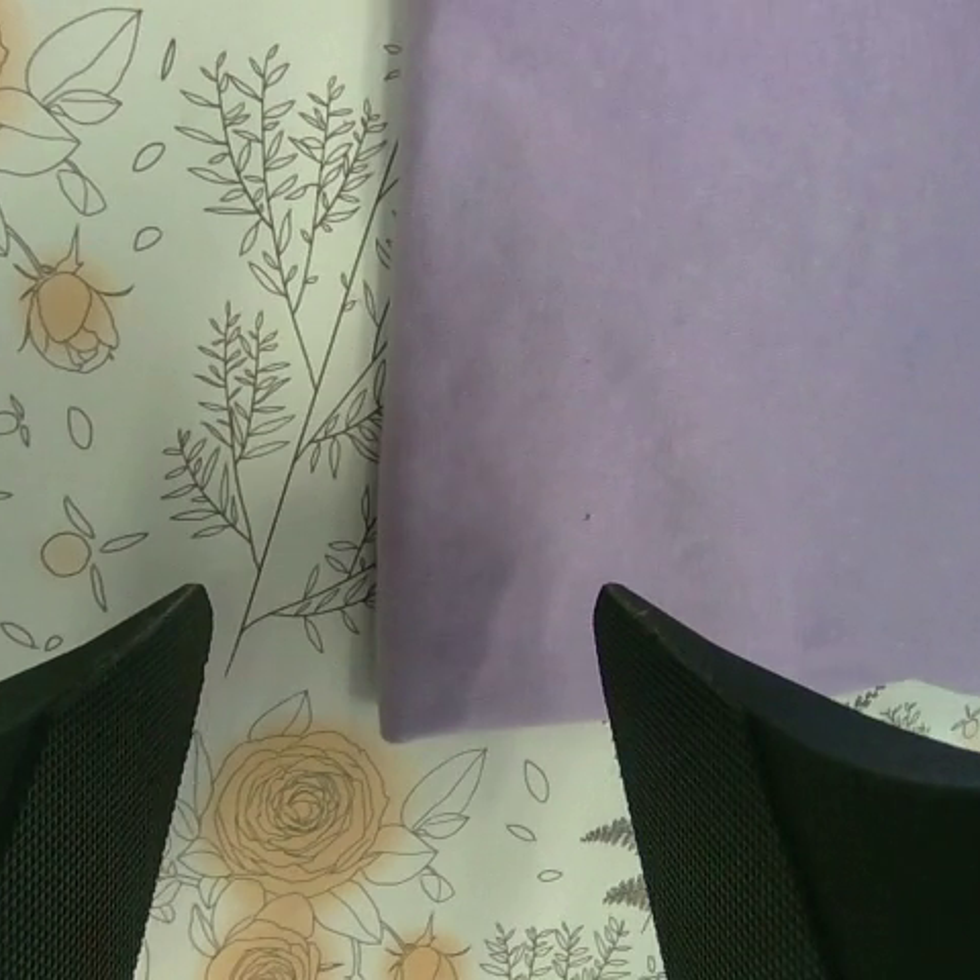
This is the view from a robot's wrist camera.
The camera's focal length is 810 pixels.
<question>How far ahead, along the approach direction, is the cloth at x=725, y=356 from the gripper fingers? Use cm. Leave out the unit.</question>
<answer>6.9</answer>
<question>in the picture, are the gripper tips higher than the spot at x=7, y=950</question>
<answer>yes</answer>
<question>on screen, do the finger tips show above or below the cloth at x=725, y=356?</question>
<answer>below</answer>
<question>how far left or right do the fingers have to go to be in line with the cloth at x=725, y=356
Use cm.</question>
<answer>right 7.8</answer>
